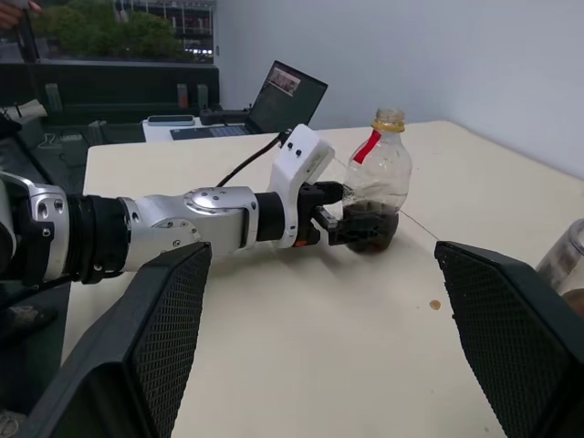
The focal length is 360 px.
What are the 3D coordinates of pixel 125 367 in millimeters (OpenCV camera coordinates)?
(-26, 23, 56)

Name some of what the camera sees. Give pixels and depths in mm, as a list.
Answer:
- bottle (378,191): 361 mm

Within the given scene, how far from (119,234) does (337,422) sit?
0.654 ft

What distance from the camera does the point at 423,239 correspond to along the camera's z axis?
1.390 ft

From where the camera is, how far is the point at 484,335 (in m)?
0.079

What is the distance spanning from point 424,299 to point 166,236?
243mm

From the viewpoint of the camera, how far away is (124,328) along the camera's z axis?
61 mm

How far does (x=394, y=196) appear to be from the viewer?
1.209 ft

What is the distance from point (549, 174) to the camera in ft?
2.038

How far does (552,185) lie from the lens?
1.921 feet

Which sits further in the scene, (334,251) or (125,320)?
(334,251)

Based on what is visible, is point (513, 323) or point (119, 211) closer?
point (513, 323)

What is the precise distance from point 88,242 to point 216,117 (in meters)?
0.788

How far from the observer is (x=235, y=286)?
333 millimetres

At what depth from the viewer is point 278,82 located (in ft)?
3.040

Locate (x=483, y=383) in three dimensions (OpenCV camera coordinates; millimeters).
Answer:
(44, 36, 79)

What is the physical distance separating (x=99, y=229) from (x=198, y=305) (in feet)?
0.618
